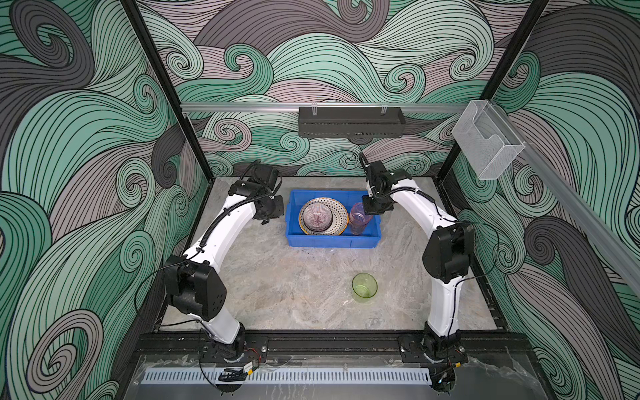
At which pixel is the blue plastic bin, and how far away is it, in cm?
(299, 237), 96.8 cm
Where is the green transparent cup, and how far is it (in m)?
(365, 285), 0.871 m
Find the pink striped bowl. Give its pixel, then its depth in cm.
(317, 216), 98.7 cm
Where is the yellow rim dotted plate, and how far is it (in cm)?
(340, 213), 103.7 cm
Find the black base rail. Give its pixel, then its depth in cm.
(151, 348), 76.3 cm
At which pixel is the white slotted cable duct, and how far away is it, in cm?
(149, 376), 71.0 cm
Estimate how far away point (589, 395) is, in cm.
59.9
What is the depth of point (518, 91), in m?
0.81
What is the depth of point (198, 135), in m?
1.08
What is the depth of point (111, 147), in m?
0.67
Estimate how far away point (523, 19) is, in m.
0.75
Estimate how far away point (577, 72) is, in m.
0.64
